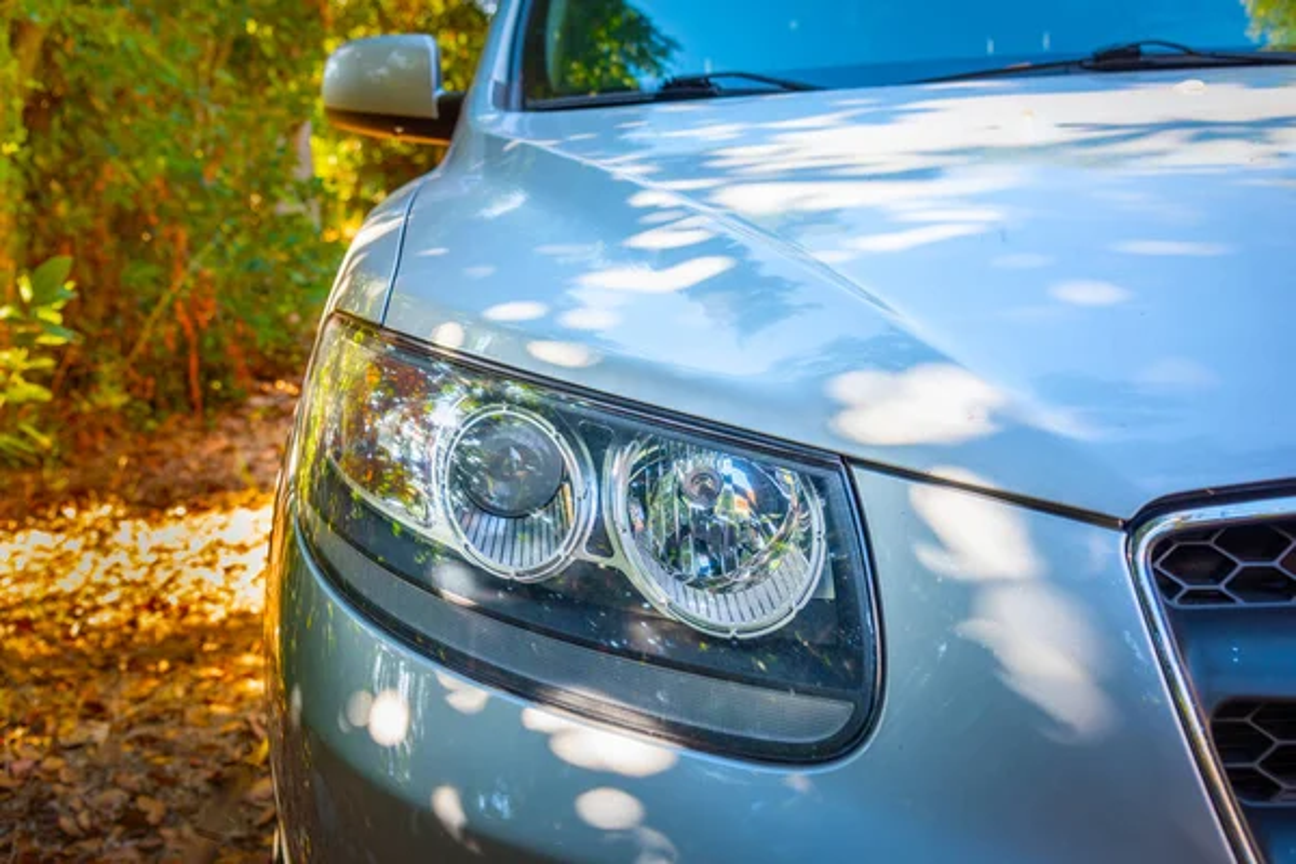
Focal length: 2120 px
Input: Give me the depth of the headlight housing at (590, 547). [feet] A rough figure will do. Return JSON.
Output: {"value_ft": 6}
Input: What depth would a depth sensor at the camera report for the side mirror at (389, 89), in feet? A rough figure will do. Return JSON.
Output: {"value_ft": 11}
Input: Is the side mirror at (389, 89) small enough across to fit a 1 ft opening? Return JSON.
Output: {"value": true}
